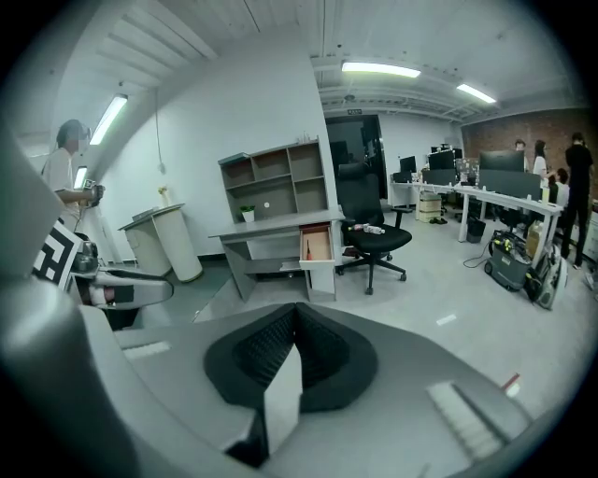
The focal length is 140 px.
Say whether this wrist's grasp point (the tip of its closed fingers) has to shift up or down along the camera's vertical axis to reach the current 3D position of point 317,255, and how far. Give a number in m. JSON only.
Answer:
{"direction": "down", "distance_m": 0.096}

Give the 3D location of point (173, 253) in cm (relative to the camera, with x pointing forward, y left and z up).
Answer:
(118.6, 128.2, -20.9)

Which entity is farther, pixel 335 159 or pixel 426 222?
pixel 335 159

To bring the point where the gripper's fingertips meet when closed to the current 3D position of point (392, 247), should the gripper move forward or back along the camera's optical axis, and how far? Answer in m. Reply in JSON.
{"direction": "forward", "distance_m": 0.960}

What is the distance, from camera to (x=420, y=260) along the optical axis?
141.2 cm

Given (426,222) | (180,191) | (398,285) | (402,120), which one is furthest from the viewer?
(402,120)

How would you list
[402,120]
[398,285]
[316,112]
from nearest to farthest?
[316,112]
[398,285]
[402,120]

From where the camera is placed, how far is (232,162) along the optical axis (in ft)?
3.884

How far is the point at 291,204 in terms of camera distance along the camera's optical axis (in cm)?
136.4

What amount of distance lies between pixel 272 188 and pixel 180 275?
53.44 inches

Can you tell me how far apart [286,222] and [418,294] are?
132.6cm

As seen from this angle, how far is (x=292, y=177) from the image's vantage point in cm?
116.1

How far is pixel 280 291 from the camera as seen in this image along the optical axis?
4.690 ft

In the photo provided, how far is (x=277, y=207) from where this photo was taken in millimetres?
1391

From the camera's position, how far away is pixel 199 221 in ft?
5.051

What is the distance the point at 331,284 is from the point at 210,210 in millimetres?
1490

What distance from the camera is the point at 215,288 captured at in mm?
1135

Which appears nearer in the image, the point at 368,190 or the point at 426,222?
the point at 368,190

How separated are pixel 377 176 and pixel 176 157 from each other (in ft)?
8.064

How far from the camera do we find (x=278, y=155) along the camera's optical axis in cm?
122.9

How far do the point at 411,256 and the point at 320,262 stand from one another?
1504mm

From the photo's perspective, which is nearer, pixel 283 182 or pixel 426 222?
pixel 283 182

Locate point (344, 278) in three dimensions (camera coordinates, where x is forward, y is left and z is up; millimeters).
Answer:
(1465, -509, -495)

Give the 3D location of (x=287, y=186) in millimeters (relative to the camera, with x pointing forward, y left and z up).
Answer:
(1311, 97, 448)

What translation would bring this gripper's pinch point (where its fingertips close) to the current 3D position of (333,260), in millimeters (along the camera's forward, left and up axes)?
(725, -221, -113)

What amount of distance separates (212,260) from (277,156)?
1.494 metres

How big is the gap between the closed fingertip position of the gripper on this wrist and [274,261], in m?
1.384
